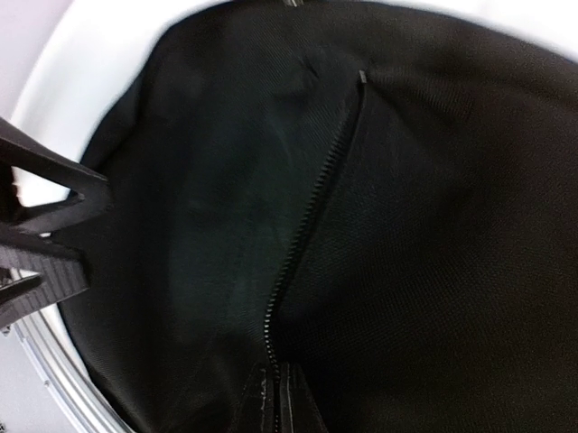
more distant: the spot at (219, 80) or the spot at (284, 87): the spot at (219, 80)
3D distance between the spot at (362, 172) and the spot at (219, 80): 0.11 m
nearer the camera, the spot at (362, 172) or the spot at (163, 169): the spot at (362, 172)
depth reading for the spot at (381, 330): 0.10 m
viewer distance to the spot at (78, 308): 0.19 m
measured distance the spot at (381, 330) to the spot at (163, 169): 0.16 m
